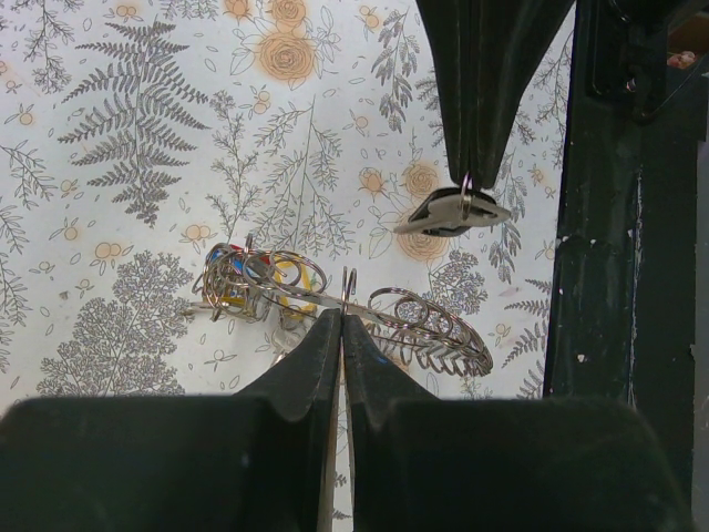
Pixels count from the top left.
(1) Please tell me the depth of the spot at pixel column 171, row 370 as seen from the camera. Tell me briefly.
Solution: 28cm from the camera.
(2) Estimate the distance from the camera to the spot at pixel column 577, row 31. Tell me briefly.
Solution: Its depth is about 38cm.
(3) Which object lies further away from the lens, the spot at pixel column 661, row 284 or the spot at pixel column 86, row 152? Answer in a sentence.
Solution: The spot at pixel column 661, row 284 is the farther one.
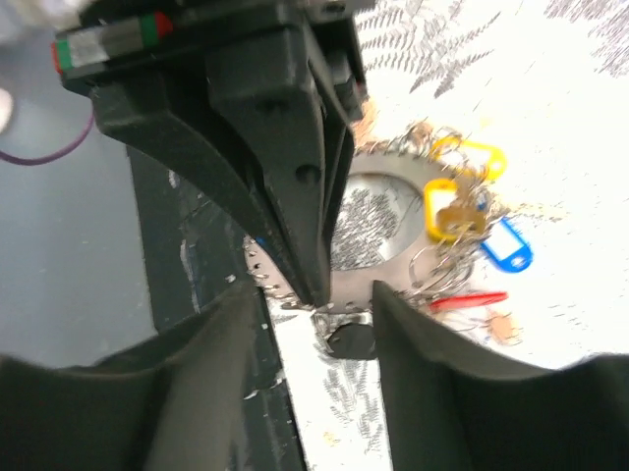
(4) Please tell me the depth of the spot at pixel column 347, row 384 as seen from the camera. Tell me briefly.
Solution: 26cm from the camera.
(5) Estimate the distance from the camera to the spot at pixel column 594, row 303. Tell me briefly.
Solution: Its depth is about 21cm.
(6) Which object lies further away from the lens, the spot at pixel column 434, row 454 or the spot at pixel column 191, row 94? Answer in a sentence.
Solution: The spot at pixel column 191, row 94 is the farther one.
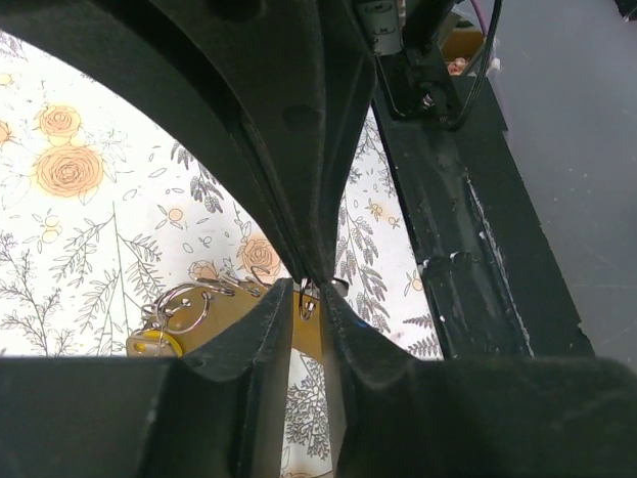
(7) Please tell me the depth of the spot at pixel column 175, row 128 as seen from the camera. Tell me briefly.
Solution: 9cm from the camera.
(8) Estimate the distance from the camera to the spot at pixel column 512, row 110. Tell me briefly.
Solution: Its depth is about 39cm.
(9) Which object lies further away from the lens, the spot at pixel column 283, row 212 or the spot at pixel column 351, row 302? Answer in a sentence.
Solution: The spot at pixel column 351, row 302 is the farther one.
